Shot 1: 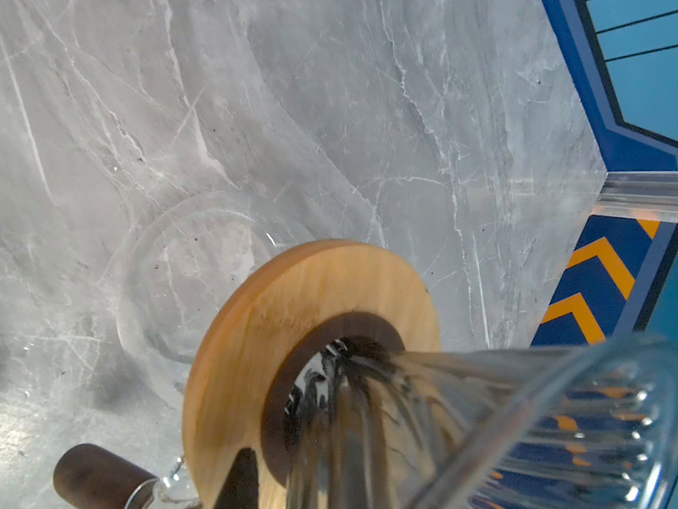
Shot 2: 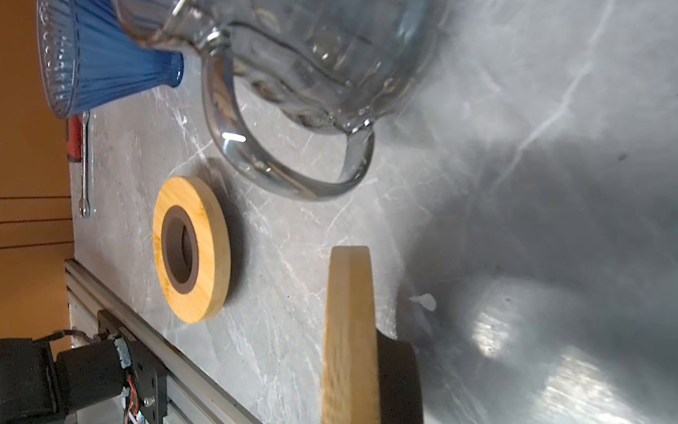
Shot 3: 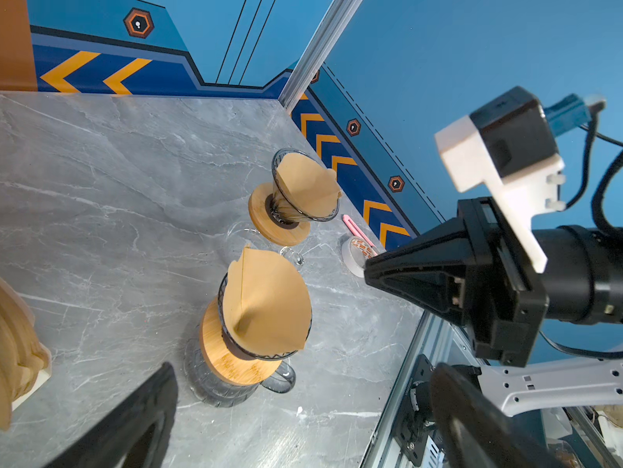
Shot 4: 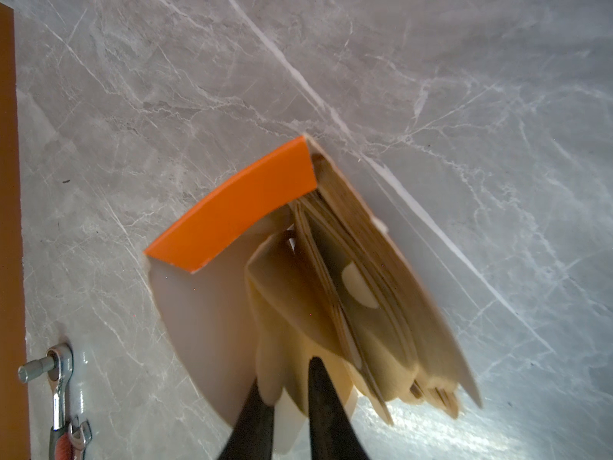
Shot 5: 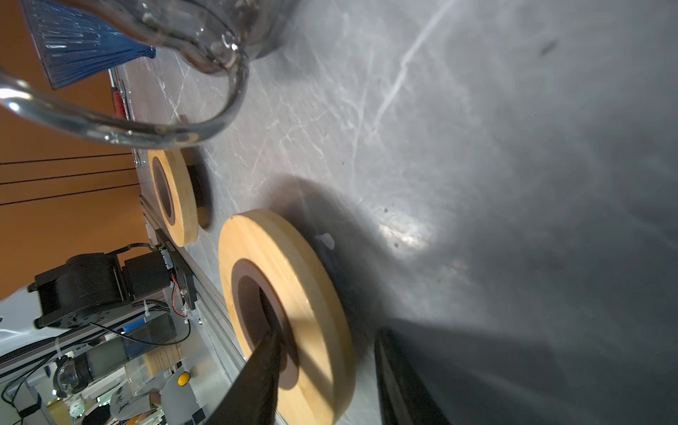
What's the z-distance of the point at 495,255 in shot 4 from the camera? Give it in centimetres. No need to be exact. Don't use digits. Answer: Fourteen centimetres.
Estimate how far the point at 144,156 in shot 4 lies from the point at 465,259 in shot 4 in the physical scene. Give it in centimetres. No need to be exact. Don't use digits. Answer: Twenty-five centimetres.
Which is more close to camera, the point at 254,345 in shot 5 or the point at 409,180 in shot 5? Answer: The point at 409,180 in shot 5.
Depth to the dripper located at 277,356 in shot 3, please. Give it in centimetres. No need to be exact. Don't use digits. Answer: Twenty-two centimetres.
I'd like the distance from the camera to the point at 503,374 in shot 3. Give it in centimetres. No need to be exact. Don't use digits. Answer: Forty-two centimetres.
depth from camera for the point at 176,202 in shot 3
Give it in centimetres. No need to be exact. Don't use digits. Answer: Forty-three centimetres.
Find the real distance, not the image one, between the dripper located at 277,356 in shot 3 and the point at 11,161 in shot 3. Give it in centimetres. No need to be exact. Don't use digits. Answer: Forty-one centimetres.
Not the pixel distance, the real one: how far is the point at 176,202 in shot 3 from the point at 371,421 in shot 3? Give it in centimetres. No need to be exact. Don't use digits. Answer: Forty-eight centimetres.
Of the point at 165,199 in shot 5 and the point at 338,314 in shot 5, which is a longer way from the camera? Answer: The point at 165,199 in shot 5.
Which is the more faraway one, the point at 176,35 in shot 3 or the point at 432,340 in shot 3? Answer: The point at 432,340 in shot 3.
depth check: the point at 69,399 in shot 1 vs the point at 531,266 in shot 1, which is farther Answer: The point at 531,266 in shot 1.
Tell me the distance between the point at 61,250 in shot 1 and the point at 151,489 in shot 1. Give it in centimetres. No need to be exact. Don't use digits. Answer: Eleven centimetres.
